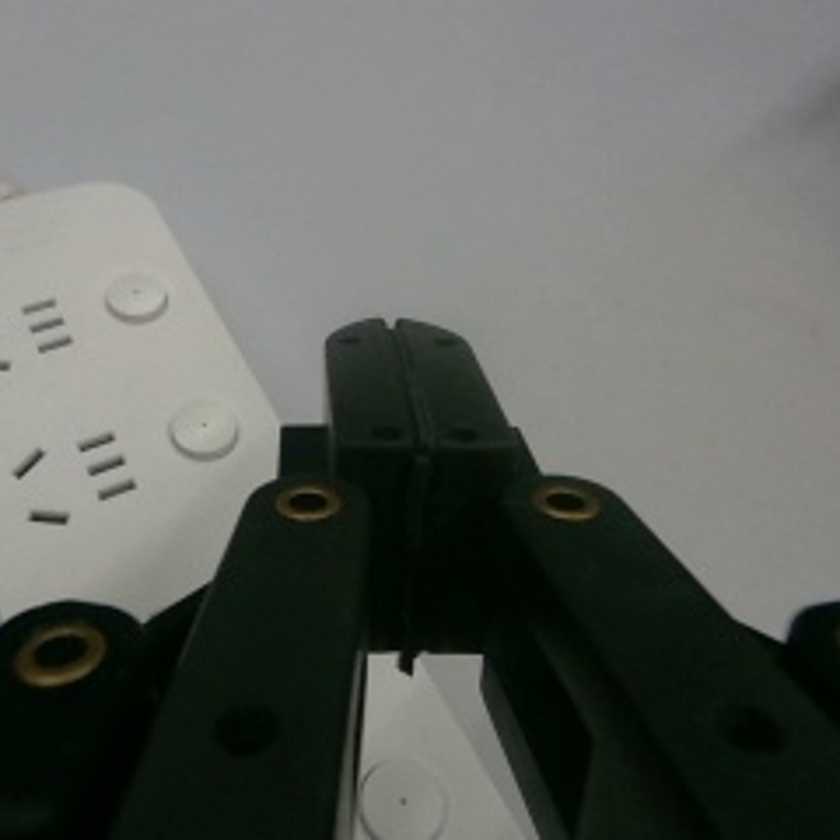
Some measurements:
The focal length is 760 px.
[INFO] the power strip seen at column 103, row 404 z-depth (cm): 17
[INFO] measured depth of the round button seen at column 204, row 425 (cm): 17
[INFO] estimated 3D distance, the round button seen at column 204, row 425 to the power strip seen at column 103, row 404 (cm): 2
